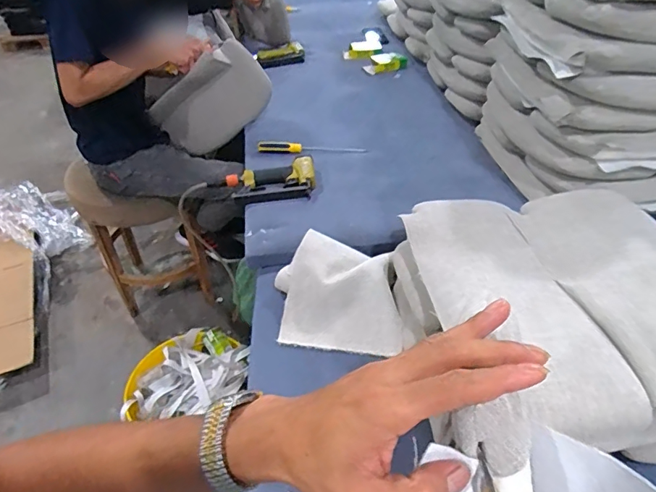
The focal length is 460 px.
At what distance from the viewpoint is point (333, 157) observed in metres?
1.191

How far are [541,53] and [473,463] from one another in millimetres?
859

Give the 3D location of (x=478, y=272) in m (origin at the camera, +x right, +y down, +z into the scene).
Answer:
(0.231, 0.040, 0.705)

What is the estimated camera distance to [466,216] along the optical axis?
77.1cm

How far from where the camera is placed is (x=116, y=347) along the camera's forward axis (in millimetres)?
1798

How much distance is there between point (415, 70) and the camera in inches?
61.83

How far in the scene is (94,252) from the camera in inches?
85.72

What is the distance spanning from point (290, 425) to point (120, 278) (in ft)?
5.374

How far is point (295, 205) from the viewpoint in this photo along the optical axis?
3.464 ft

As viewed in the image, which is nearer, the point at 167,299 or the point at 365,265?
the point at 365,265

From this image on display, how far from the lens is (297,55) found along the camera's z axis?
167.2 centimetres

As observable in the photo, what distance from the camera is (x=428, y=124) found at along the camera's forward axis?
1334 mm

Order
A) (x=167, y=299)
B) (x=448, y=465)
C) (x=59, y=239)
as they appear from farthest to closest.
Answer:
1. (x=59, y=239)
2. (x=167, y=299)
3. (x=448, y=465)

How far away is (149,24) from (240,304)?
112.4 cm

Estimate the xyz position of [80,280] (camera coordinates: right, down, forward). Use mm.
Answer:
(-1098, 152, 2044)

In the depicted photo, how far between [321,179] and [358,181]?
0.092m

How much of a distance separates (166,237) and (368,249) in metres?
1.578

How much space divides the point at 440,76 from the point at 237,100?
0.628 metres

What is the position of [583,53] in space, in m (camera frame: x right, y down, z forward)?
(0.418, -0.315, 0.753)

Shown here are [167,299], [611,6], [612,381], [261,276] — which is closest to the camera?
[612,381]

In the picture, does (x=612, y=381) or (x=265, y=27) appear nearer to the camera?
(x=612, y=381)

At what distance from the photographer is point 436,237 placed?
2.449ft

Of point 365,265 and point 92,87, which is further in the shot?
point 92,87
